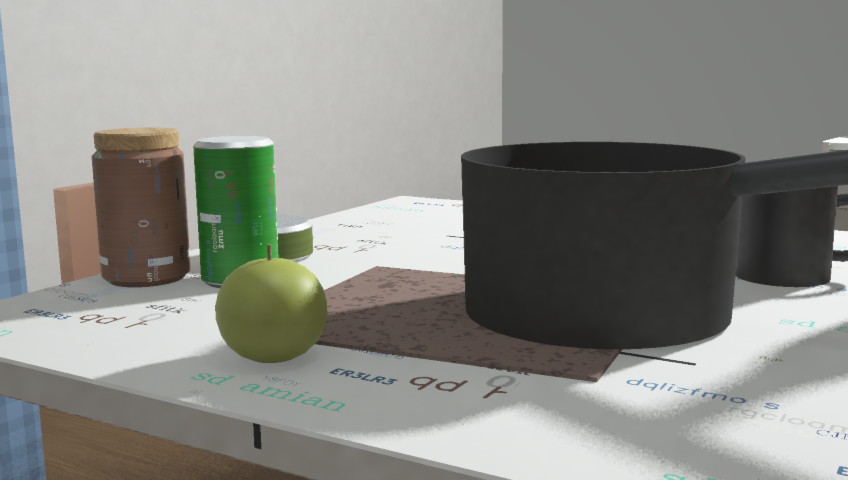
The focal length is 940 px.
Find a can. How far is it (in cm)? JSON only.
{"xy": [234, 203], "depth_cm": 76.8}
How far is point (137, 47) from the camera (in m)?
3.923
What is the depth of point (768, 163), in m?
0.607
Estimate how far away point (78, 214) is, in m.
3.084
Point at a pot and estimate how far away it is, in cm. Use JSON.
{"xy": [613, 237], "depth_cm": 59.2}
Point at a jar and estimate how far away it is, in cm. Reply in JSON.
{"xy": [141, 206], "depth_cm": 77.6}
